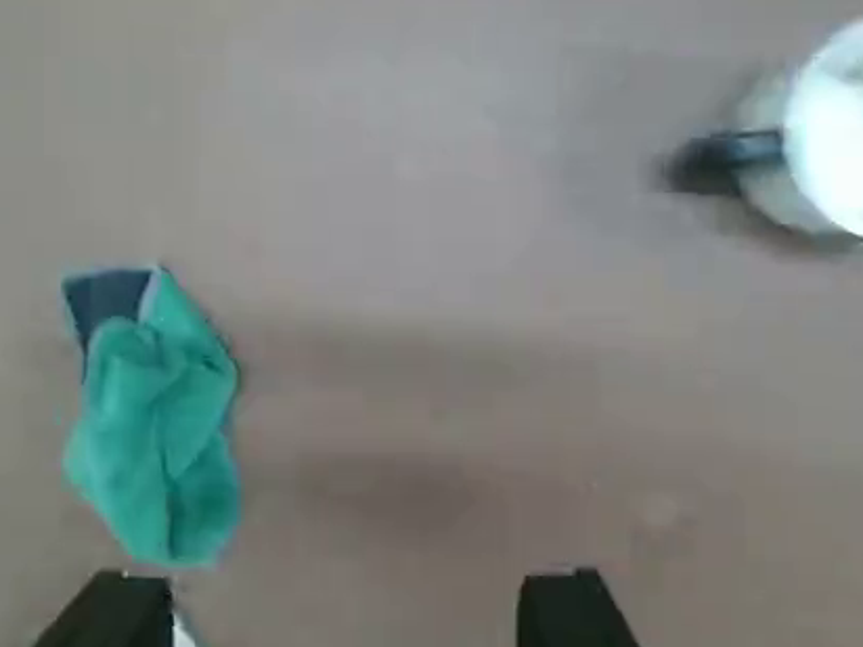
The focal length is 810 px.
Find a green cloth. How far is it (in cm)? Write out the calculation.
Location: (151, 465)
Edge pixels: (148, 283), (153, 562)
Size in pixels = √((153 - 148)² + (562 - 283)²) = 279 px
Actual size ≈ 14.6 cm
Distance from the camera = focal length × actual size / size in pixels = 810 × 14.6 / 279 = 42.4 cm
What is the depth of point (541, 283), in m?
0.427
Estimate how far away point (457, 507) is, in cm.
44.7
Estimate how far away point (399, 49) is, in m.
0.412
